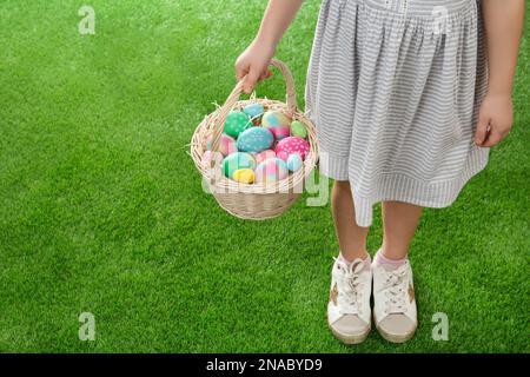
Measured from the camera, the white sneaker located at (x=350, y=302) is 1.86 m away.
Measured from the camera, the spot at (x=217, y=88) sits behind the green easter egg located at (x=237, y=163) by 0.51 m.
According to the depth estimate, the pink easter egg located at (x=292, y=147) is 1.84 m from the camera.
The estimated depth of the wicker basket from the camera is 1.74 m.
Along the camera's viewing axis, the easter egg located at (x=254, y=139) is 1.86 m out.
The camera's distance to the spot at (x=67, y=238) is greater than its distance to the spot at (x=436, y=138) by 0.45 m.
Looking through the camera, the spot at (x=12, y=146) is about 2.19 m away.
